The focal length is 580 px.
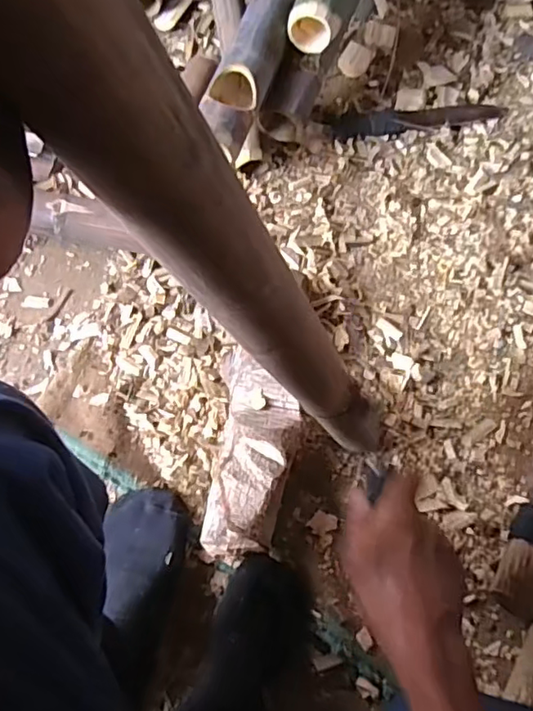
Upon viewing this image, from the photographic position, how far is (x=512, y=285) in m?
0.77

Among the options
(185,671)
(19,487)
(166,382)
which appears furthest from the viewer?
(166,382)

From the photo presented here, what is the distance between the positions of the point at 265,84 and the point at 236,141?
0.09 meters

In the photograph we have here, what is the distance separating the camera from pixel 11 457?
0.27 m

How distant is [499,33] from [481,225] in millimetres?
346

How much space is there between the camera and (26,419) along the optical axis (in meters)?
0.30

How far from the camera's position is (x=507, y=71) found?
2.862ft

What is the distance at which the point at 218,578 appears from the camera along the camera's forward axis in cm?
64.3

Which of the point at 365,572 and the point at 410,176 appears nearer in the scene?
the point at 365,572

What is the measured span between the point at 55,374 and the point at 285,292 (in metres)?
0.49

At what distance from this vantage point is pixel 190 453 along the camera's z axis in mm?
676

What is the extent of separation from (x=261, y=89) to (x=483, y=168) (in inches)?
13.32

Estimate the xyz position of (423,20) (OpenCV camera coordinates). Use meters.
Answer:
(0.246, -0.526, 0.896)

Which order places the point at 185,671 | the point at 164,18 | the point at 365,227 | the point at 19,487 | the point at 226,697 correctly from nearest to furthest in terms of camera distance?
the point at 19,487 < the point at 226,697 < the point at 185,671 < the point at 365,227 < the point at 164,18

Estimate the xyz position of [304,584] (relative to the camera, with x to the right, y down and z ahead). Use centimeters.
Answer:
(4.0, 24.5, 63.1)

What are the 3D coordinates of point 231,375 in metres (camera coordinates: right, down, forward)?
(-0.041, 0.023, 0.675)

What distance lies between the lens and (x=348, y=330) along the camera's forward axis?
2.391 ft

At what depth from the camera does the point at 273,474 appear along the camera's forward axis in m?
0.62

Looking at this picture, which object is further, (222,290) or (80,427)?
(80,427)

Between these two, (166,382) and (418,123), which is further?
(418,123)

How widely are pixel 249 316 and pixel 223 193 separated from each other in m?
0.09

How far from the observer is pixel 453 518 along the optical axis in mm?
674

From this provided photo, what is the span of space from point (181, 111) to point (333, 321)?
55.4 centimetres
